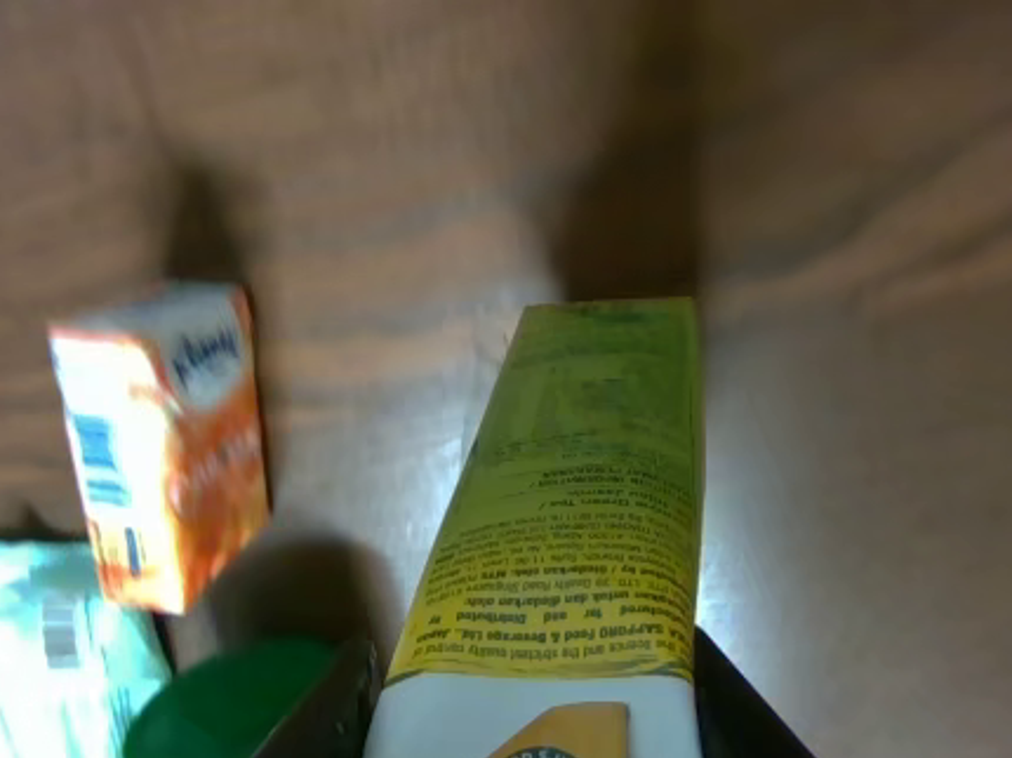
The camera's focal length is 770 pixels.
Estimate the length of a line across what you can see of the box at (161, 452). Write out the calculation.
Physical size ≈ 4.9 cm
Opposite edges: (75, 470), (260, 432)
Apparent size = √((260 - 75)² + (470 - 432)²) = 189 px
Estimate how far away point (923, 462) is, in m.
0.200
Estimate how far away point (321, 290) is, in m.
0.211
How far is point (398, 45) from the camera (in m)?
0.185
